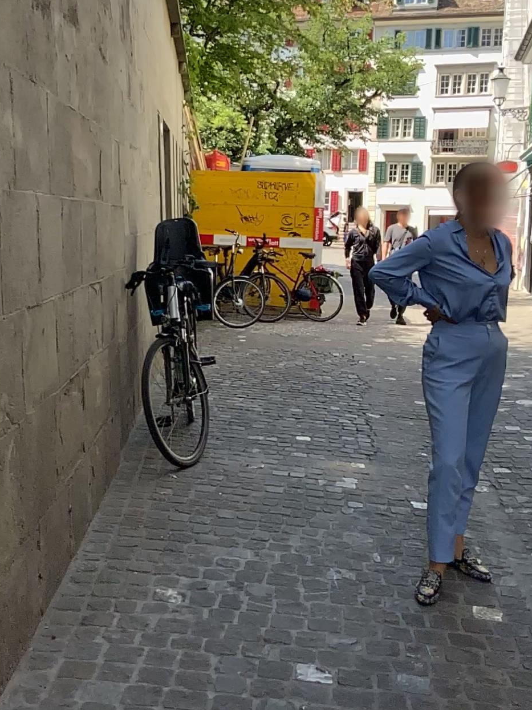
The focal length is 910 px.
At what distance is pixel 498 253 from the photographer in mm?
3489

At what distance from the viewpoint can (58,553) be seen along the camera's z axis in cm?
325

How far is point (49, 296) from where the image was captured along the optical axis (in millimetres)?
3077

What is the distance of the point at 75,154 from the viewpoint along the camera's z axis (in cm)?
357

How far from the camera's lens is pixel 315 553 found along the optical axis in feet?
12.1

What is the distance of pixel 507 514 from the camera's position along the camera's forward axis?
4404 millimetres

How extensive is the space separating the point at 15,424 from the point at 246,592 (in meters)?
1.08

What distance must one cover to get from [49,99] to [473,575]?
7.73 feet

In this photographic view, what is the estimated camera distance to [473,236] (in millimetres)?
3438

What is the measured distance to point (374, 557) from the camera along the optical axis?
3.69m

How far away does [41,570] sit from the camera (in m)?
3.00

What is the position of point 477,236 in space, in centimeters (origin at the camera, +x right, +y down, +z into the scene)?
(80, -45, 344)

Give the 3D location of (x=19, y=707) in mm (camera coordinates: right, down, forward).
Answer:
(-645, 919, 2428)

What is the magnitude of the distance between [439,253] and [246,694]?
1.70 metres

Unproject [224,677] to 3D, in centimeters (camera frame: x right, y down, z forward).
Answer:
(-12, 92, 266)
